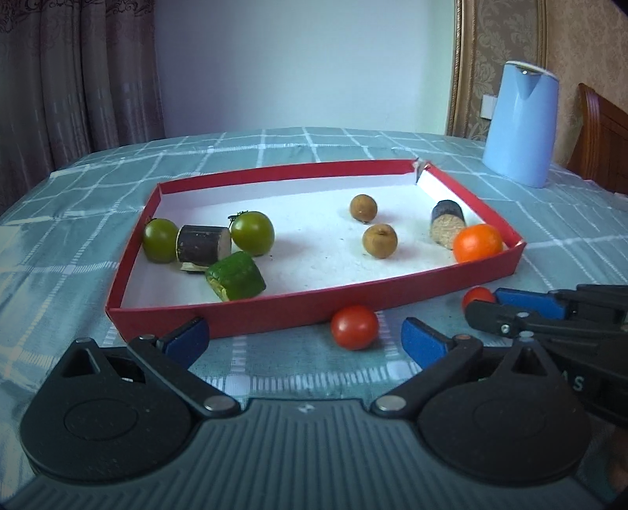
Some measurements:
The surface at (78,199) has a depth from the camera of 339 millimeters.
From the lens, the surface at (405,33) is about 826 millimeters away.
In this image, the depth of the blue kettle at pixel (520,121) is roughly 391 millimeters.
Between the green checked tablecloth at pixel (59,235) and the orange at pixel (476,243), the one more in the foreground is the orange.
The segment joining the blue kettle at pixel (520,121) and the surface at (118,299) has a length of 621 millimeters.
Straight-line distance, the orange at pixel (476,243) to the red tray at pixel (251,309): 172 millimeters.
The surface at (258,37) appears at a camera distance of 920 millimeters.
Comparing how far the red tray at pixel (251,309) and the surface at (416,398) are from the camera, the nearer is the surface at (416,398).
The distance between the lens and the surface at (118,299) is 155 millimeters.
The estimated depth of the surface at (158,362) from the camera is 75 millimeters.
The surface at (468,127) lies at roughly 897 millimeters from the camera.
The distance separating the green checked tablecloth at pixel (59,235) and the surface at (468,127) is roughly 1183 millimeters.
